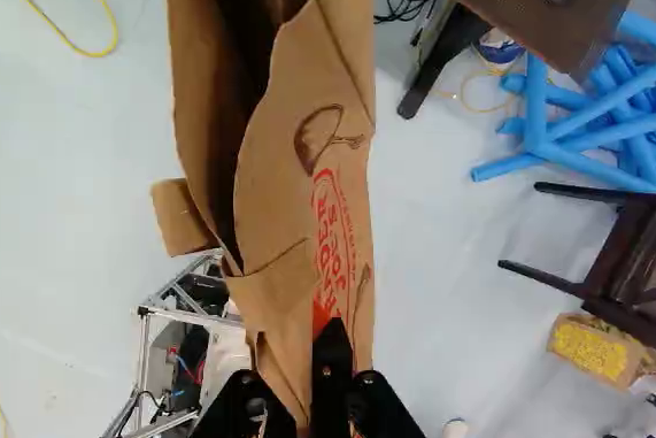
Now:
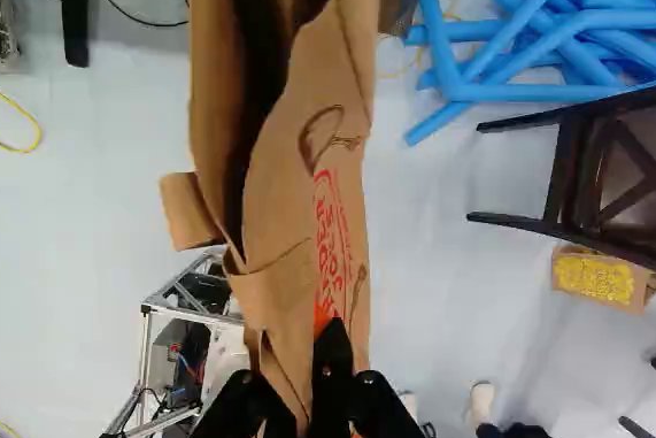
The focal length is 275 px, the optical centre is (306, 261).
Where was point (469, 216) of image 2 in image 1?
[501, 263]
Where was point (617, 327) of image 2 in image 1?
[586, 399]
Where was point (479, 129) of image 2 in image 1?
[537, 186]
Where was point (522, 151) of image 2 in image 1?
[563, 218]
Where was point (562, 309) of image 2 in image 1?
[547, 371]
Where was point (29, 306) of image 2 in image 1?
[33, 220]
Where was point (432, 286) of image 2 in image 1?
[446, 318]
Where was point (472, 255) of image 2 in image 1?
[490, 300]
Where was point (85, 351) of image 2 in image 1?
[79, 285]
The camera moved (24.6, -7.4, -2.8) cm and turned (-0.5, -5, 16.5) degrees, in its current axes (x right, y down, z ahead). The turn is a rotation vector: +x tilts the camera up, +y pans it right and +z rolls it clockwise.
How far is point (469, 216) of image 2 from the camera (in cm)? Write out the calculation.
In image 1: (501, 263)
Lens distortion: small
Corrected for the turn = (501, 263) rotated by (0.5, 5, -16.5) degrees = (531, 198)
Parallax in x = 531 - 469 = 62 px
Pixels from centre = 531 - 306 = 225 px
Depth = (focal length × move right - pixels from centre × move ahead) / parallax = (275 × 24.6 - 225 × (-2.8)) / 62 = (6765 - (-630)) / 62 = 7395 / 62 = 119.3 cm
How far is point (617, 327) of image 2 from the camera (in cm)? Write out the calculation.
In image 1: (586, 399)
Lens distortion: too large to triangulate
Depth ≈ 140.8 cm
